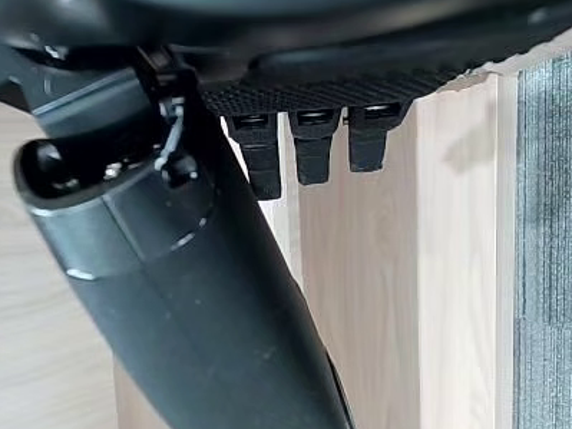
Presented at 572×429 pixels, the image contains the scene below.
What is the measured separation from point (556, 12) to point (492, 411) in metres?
0.697

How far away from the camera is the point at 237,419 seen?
0.234ft

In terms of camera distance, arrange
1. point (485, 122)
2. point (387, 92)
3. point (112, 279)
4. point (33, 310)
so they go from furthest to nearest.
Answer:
point (485, 122)
point (33, 310)
point (387, 92)
point (112, 279)

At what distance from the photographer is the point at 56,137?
0.058 m

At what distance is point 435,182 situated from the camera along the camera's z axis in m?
0.650

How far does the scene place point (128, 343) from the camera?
6.2cm

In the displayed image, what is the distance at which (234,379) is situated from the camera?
6.7 centimetres

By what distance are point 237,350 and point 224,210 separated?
2.2 centimetres

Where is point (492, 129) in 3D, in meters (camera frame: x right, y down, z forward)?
(0.269, -0.111, 0.599)

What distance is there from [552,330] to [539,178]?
8.39 inches

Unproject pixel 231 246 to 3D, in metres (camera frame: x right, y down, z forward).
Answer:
(-0.008, 0.004, 0.061)

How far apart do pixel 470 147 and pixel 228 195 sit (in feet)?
2.032

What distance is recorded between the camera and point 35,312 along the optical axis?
0.487 m

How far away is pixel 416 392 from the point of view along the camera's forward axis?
69.8 centimetres

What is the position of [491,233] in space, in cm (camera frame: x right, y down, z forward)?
(27.3, 2.5, 61.0)

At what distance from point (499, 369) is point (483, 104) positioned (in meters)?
0.360

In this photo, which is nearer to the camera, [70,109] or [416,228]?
[70,109]

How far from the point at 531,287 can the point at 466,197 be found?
0.166 m

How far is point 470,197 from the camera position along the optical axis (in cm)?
62.3

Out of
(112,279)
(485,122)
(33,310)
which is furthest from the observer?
(485,122)

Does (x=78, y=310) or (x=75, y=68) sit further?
(x=78, y=310)

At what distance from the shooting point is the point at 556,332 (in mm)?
636

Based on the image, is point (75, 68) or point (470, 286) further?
point (470, 286)
